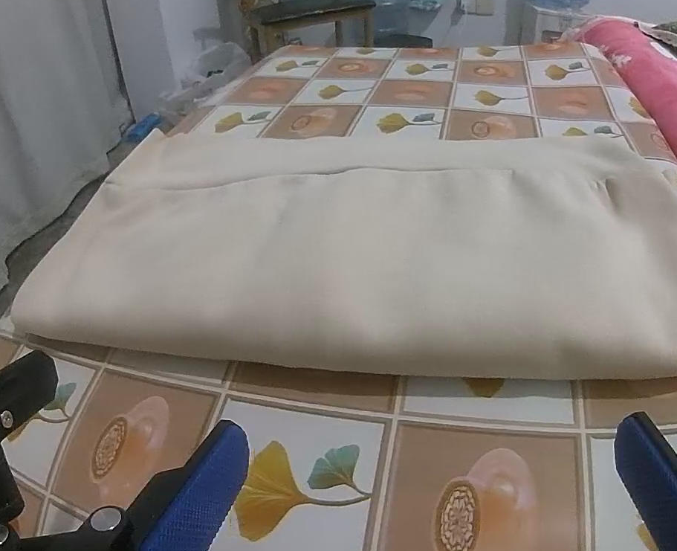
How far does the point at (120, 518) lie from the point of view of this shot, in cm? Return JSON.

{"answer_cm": 6.9}

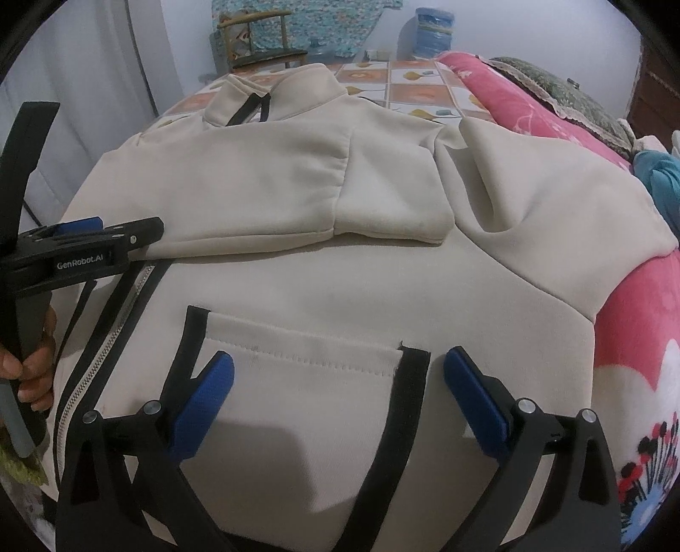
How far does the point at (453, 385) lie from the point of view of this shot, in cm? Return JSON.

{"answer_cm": 9.6}

